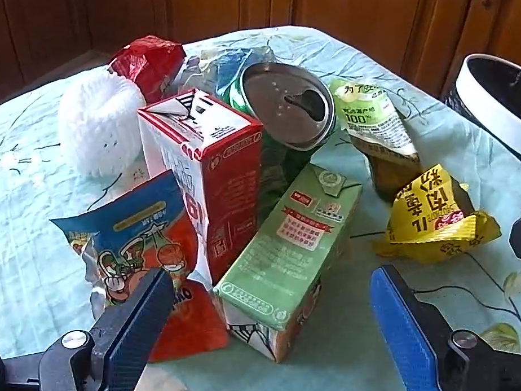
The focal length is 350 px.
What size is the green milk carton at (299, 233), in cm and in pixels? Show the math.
True span ≈ 8.8 cm
Opposite edges: (240, 338), (334, 173)
Span in pixels = √((334 - 240)² + (338 - 173)²) = 190 px
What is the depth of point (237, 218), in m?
0.153
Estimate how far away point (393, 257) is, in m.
0.187
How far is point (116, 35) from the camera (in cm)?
118.4
